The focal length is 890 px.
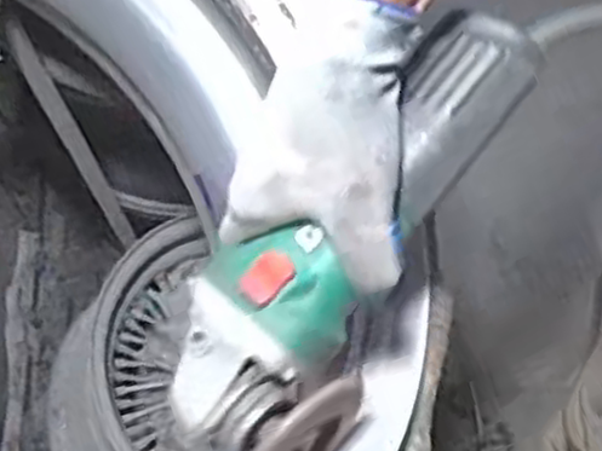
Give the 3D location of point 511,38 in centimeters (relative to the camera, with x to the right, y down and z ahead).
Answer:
(10.4, -9.3, 43.7)

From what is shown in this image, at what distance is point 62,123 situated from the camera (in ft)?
3.04

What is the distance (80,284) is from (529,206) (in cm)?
72.5

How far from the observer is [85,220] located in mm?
1511

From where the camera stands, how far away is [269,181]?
16.70 inches

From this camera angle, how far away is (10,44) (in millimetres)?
843

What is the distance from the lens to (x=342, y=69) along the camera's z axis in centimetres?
39.9

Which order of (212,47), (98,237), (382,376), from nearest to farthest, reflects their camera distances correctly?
(382,376), (212,47), (98,237)

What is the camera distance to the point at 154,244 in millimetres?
1037

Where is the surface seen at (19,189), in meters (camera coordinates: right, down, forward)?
(-0.441, -0.057, 1.449)

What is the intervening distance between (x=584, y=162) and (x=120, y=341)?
77.0 cm

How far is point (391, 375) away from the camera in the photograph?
52.8cm

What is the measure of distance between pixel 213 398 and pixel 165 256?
644 mm

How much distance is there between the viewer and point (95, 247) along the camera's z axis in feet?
4.95

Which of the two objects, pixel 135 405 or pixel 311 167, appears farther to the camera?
pixel 135 405

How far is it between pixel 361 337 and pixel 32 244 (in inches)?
39.79

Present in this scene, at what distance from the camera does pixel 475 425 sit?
1.26 m

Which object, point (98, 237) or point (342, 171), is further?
point (98, 237)

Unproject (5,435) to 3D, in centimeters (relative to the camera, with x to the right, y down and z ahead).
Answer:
(-42.5, 30.5, 132.3)

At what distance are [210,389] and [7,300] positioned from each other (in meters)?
1.03

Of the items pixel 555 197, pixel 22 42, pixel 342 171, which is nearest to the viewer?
pixel 342 171

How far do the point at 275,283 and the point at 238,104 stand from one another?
0.826 ft
